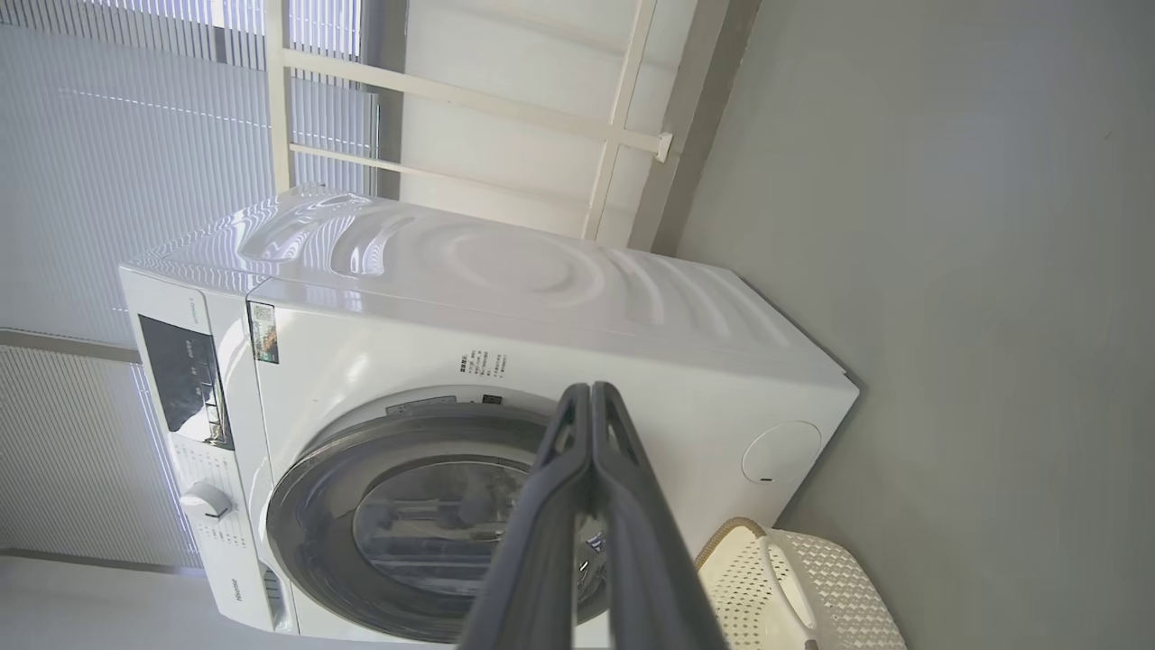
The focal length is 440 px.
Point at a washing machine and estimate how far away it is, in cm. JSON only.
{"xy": [371, 330], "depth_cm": 39.6}
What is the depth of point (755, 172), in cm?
82.4
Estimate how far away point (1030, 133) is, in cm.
36.5
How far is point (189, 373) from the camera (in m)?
0.421
